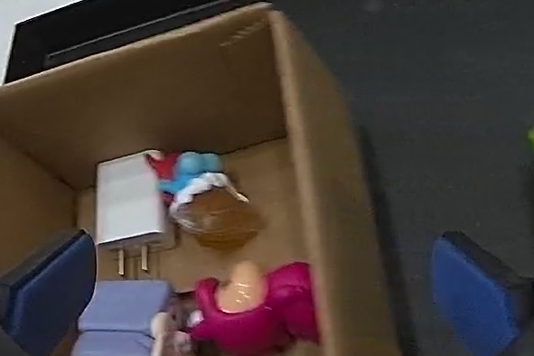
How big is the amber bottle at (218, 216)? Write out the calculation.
True size ~ 2.8 cm
Edge pixels: (197, 238), (241, 194)
Size in pixels = sqrt((241 - 197)**2 + (238 - 194)**2) = 62 px
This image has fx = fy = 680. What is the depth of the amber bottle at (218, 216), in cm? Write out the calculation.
Distance = focal length * true size / size in pixels = 680 * 2.8 / 62 = 30.7 cm
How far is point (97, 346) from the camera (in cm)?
25.1
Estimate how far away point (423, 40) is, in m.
0.338
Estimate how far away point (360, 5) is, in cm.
36.1
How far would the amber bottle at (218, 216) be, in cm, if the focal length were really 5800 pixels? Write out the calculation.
Distance = focal length * true size / size in pixels = 5800 * 2.8 / 62 = 261.9 cm
